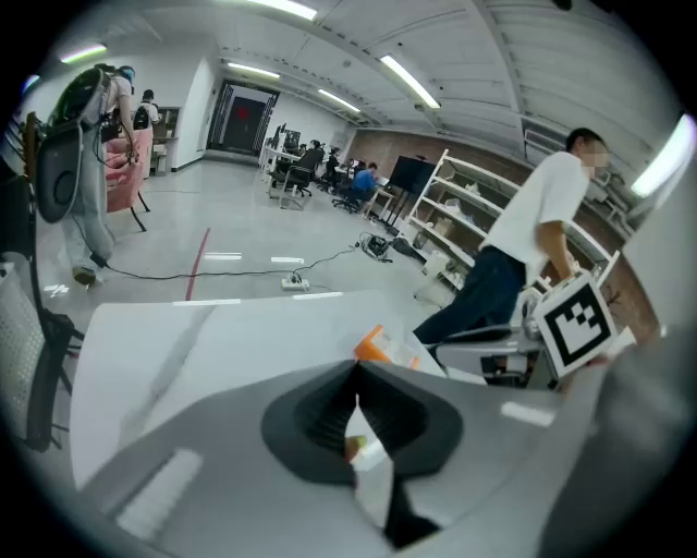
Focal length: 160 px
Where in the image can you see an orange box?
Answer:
(380, 347)
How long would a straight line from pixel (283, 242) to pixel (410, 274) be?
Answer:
Looks like 165 centimetres.
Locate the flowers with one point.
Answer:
I don't see the flowers anywhere in the frame.
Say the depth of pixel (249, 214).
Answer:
I'd say 169 centimetres.
